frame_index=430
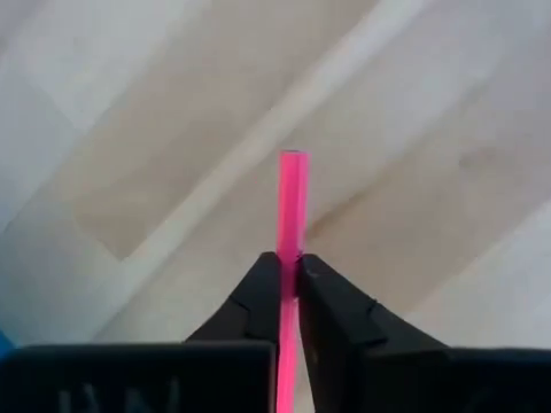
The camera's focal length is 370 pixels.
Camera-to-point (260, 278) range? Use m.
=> 0.087 metres
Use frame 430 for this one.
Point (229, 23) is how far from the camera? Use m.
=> 0.136 metres
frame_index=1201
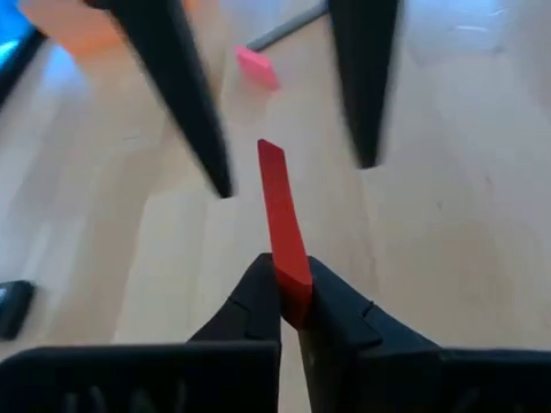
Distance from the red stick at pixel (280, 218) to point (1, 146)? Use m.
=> 0.388 metres
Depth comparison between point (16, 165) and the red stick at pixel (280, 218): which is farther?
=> Point (16, 165)
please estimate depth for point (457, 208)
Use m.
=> 0.174 metres
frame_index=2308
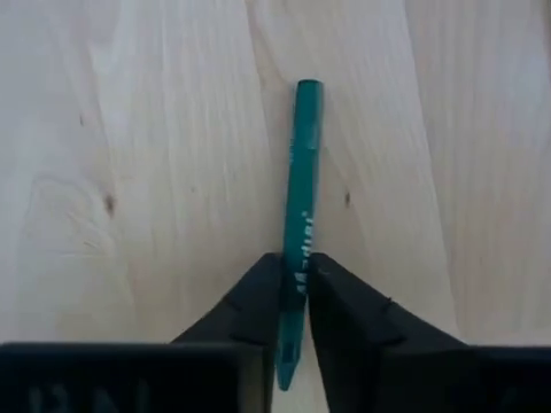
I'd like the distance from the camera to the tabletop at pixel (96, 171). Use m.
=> 0.101 metres
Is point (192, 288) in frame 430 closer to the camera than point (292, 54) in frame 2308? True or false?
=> False
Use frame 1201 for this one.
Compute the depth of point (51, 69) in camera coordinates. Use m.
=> 0.436 metres
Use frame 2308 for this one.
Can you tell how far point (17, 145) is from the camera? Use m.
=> 0.099 metres
